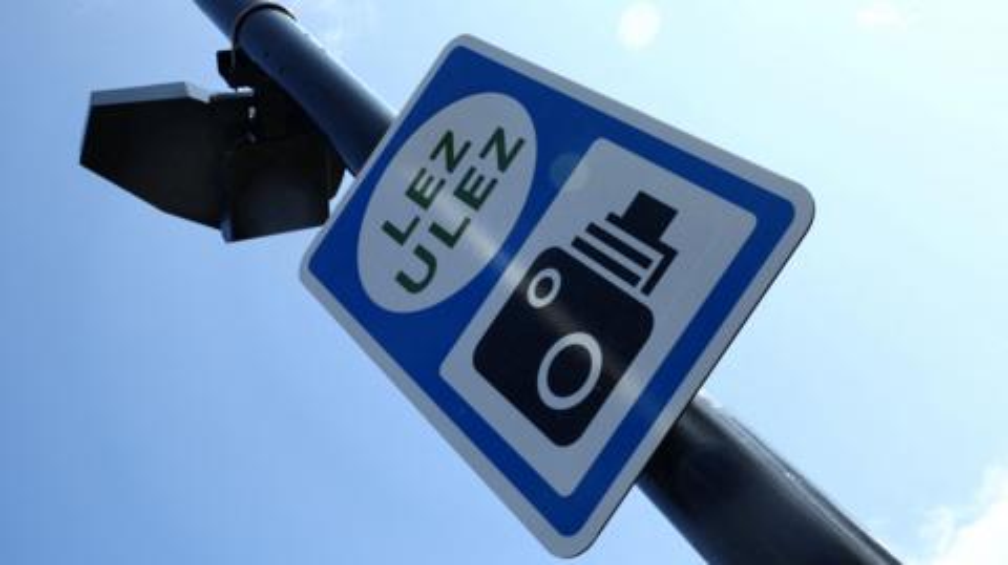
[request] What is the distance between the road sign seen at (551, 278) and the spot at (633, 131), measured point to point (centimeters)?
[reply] 23.8
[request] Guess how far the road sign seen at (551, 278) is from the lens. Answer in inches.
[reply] 72.1
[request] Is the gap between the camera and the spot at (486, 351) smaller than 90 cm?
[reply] Nope
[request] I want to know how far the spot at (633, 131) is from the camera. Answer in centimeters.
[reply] 191.0
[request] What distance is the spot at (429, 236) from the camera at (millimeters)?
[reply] 2032
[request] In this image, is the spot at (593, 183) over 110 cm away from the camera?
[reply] Yep
